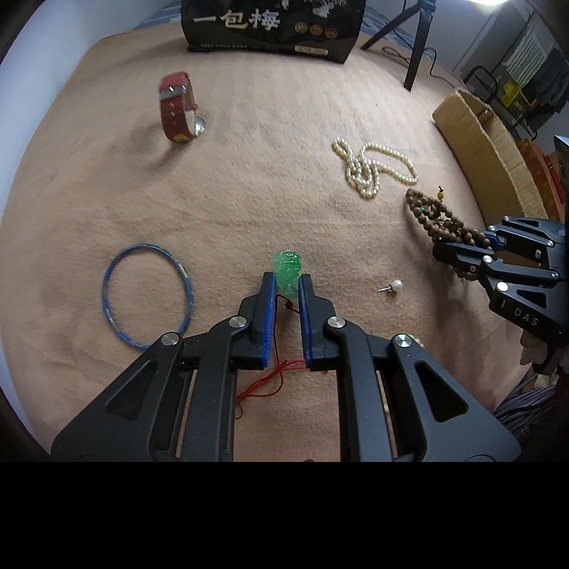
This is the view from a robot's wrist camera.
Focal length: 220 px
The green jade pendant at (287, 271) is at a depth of 11.7cm.
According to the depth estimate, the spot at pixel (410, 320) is 13.4cm from the camera.
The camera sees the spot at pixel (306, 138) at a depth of 17.6cm.
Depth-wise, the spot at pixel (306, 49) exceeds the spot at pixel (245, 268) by 9.4cm.
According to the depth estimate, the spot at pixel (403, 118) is 21.9cm from the camera.
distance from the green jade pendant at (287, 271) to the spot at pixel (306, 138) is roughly 11.5cm
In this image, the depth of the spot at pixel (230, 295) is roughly 12.4cm.
